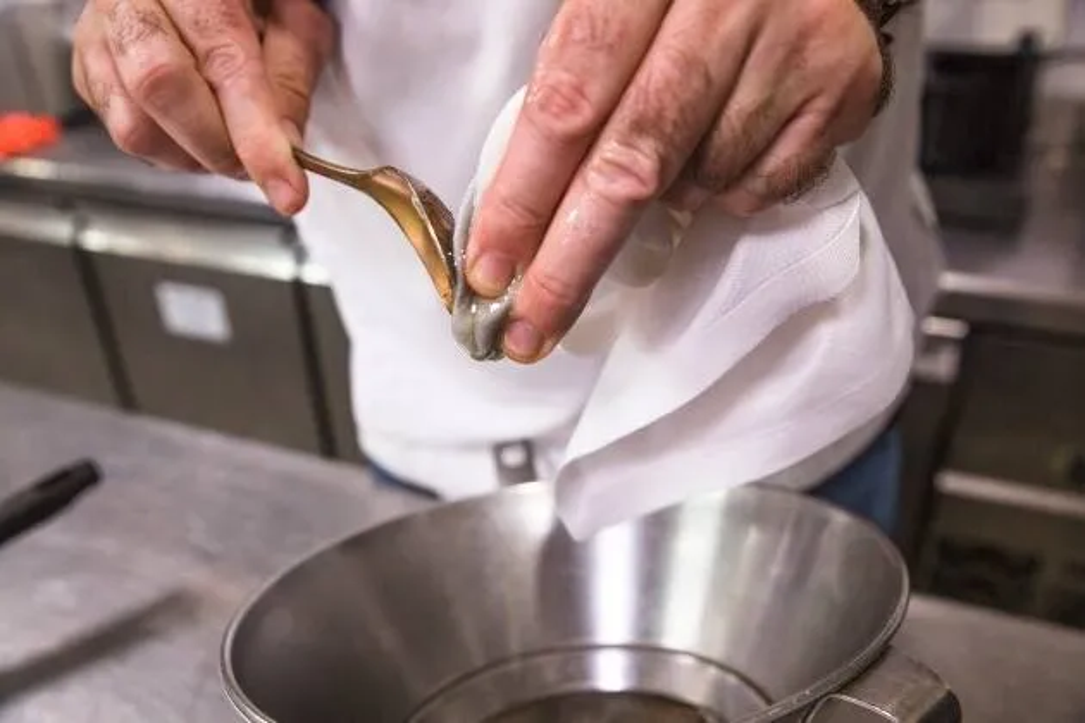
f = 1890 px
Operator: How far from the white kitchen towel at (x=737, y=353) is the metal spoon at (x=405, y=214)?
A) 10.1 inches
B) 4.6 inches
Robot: B
